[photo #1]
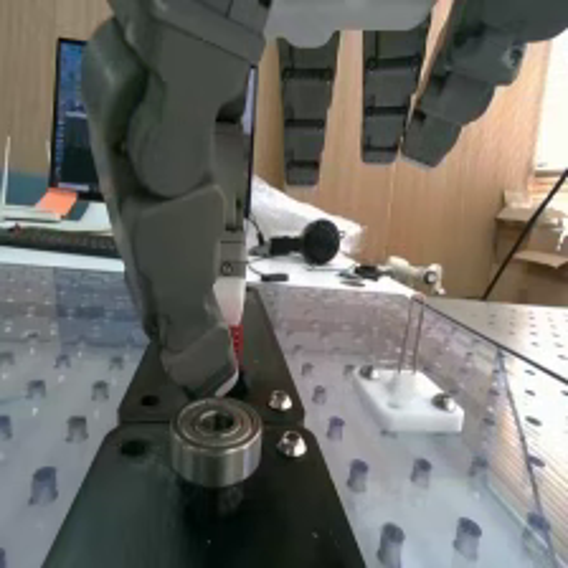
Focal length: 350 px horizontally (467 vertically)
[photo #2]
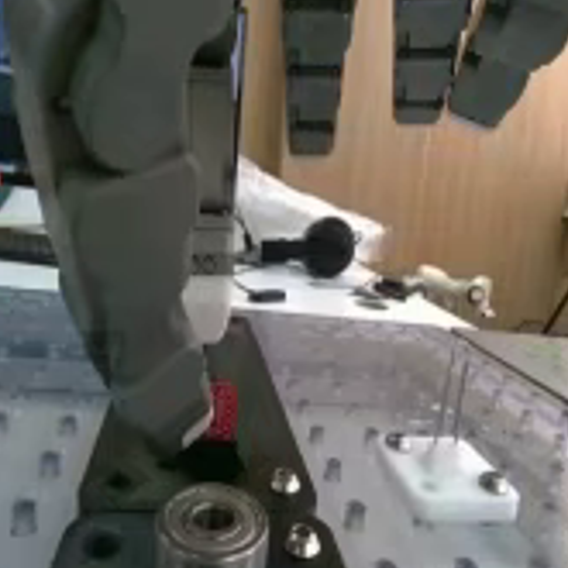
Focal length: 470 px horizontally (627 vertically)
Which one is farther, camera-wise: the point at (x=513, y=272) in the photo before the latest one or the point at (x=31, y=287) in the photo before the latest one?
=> The point at (x=513, y=272) in the photo before the latest one.
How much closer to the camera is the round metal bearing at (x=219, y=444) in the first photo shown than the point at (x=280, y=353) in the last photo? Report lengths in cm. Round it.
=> 21 centimeters.
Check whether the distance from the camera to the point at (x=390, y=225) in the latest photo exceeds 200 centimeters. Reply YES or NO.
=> YES.
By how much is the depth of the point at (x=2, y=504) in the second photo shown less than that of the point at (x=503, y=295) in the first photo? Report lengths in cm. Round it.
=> 281 centimeters.
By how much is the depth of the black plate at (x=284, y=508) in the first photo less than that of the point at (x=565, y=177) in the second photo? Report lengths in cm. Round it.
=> 292 centimeters.
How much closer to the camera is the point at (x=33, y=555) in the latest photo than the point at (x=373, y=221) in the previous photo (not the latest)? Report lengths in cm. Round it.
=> 259 centimeters.
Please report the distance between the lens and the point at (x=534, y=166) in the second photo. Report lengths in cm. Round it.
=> 294 centimeters.
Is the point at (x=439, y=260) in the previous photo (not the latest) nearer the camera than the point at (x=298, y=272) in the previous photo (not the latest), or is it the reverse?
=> The point at (x=298, y=272) in the previous photo (not the latest).
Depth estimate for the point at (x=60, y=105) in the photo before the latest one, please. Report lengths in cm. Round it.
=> 93 centimeters.
